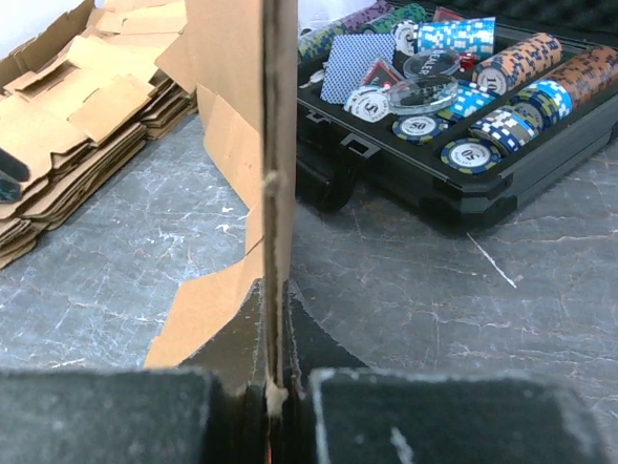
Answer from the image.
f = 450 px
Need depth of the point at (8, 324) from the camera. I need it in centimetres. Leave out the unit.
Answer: 37.7
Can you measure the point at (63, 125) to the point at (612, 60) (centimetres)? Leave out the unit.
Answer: 57.8
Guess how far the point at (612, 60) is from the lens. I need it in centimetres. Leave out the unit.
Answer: 36.4
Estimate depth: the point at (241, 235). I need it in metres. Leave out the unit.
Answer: 0.401
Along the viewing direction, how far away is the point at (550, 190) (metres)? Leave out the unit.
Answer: 0.368
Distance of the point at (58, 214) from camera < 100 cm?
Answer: Yes
